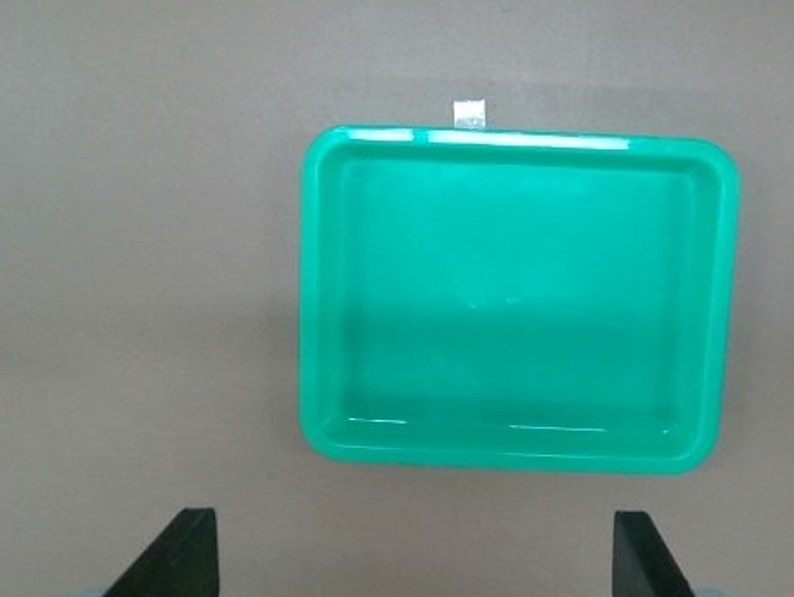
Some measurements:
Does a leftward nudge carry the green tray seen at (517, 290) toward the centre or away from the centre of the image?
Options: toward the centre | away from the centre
toward the centre
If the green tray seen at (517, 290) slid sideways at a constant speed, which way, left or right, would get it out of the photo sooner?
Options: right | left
right
